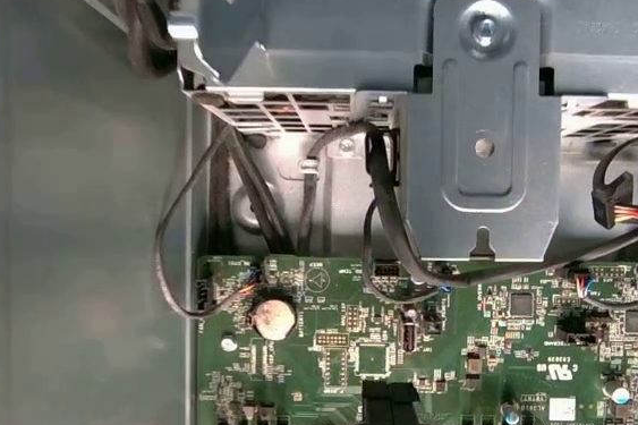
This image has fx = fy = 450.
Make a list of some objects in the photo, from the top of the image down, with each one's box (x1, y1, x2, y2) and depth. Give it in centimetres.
black cable: [297, 121, 375, 256]; 23.6 cm
black cable: [206, 122, 237, 255]; 23.9 cm
black cable: [226, 125, 295, 255]; 23.2 cm
black power connector: [592, 172, 633, 229]; 18.0 cm

